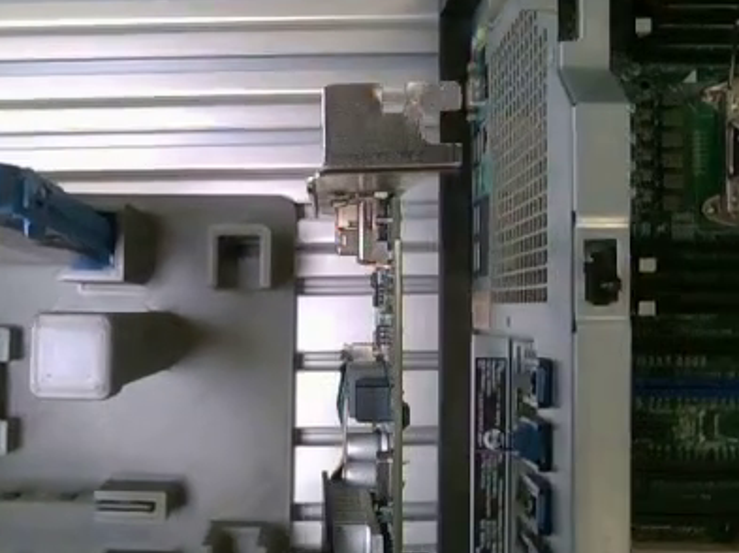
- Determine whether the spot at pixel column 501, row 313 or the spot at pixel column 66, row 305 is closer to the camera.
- The spot at pixel column 501, row 313.
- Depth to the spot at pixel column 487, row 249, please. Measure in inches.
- Roughly 13.5 inches.
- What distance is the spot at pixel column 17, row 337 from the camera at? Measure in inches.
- Roughly 14.7 inches.
